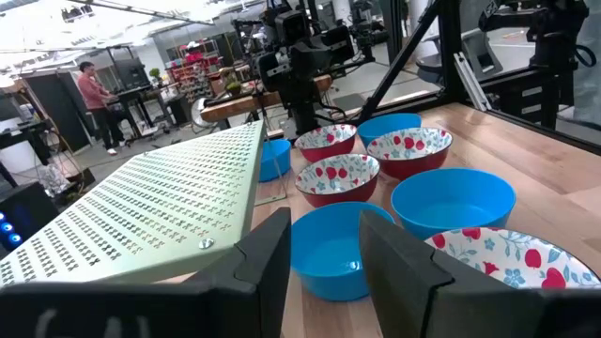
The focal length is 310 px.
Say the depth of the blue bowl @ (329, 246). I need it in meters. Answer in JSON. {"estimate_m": 0.37}
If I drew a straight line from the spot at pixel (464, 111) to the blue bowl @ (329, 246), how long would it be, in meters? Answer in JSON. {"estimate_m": 0.51}
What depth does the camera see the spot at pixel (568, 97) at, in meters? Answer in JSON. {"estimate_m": 0.79}
